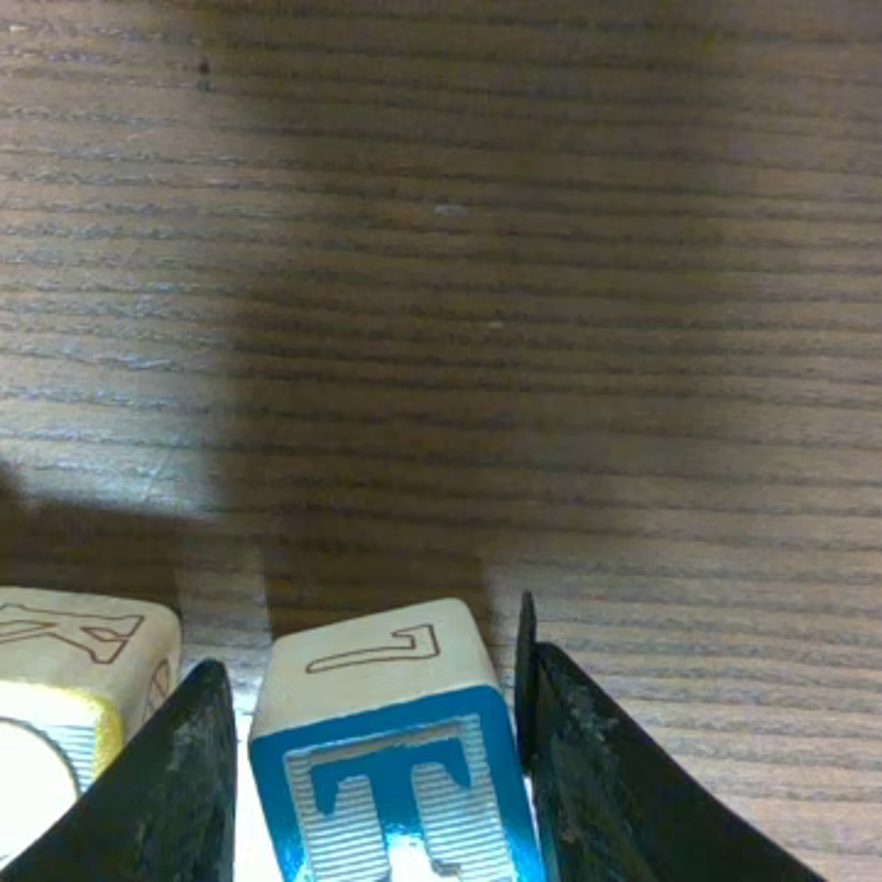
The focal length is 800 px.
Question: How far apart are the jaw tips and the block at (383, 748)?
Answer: 0.4 in.

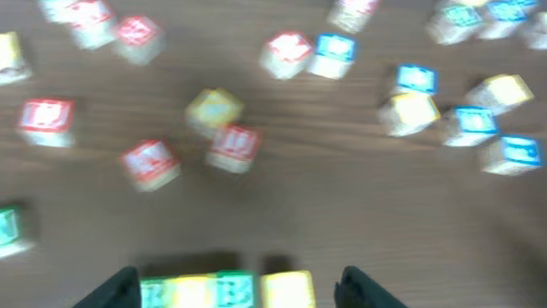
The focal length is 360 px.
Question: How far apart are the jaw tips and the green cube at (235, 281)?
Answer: 7.2 in.

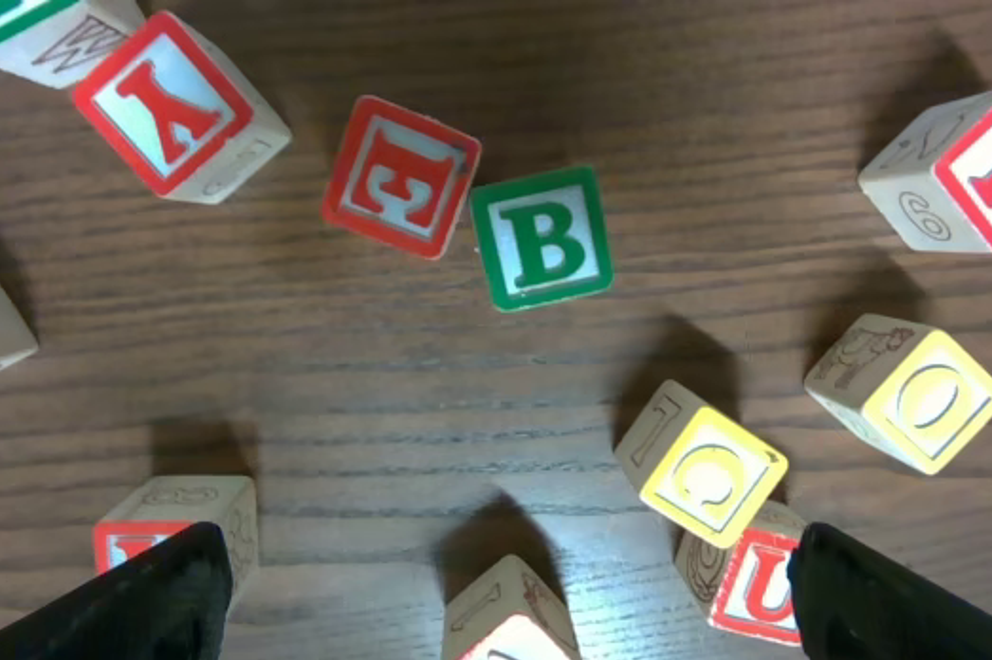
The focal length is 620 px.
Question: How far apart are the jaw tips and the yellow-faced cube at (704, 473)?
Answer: 3.2 in.

